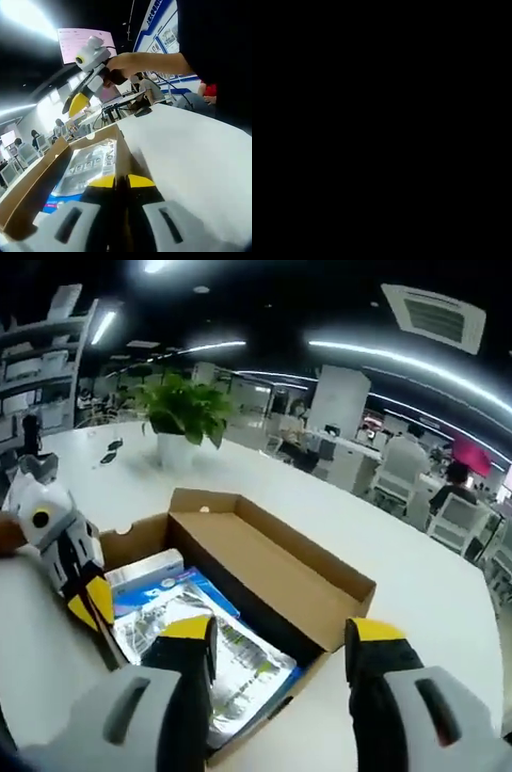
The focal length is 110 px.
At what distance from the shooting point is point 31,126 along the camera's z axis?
3485 millimetres

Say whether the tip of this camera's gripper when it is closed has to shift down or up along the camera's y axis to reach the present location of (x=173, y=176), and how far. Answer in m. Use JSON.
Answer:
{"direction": "down", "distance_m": 0.031}

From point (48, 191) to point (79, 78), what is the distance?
14.342ft

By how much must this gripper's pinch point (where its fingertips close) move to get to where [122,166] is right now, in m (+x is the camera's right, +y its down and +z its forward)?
(0.007, -0.005, 0.000)

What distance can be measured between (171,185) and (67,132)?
11.828 feet

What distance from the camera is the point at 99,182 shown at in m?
0.083

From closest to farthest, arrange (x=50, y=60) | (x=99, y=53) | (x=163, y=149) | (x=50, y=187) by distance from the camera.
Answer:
(x=50, y=187)
(x=99, y=53)
(x=163, y=149)
(x=50, y=60)

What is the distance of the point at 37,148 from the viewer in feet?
8.100

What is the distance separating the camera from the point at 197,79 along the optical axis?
1.584 m

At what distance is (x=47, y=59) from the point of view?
201.6cm

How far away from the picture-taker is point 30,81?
88.54 inches

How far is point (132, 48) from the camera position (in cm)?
363.3

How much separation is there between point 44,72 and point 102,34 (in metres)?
2.900

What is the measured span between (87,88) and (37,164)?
0.301 metres

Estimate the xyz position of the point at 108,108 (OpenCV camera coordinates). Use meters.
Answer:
(-0.126, -0.120, 0.762)

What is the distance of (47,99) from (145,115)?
4573mm

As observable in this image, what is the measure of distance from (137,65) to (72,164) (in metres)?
0.278

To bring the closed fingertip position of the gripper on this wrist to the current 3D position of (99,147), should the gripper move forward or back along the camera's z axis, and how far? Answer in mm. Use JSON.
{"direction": "forward", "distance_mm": 111}

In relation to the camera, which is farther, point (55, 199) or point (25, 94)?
point (25, 94)

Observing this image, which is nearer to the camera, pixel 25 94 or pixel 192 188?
pixel 192 188

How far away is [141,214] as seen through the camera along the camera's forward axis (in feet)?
0.160

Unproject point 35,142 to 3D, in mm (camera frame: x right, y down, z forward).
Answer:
(-2682, 487, 2452)

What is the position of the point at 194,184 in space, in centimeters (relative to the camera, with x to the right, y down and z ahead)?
(10.3, 8.4, 12.2)

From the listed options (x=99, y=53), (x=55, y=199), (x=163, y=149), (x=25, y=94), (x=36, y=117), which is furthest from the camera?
(x=36, y=117)

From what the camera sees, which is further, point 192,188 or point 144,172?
point 144,172

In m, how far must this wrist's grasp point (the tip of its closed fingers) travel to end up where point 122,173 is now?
0.013

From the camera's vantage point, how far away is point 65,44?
20.57 inches
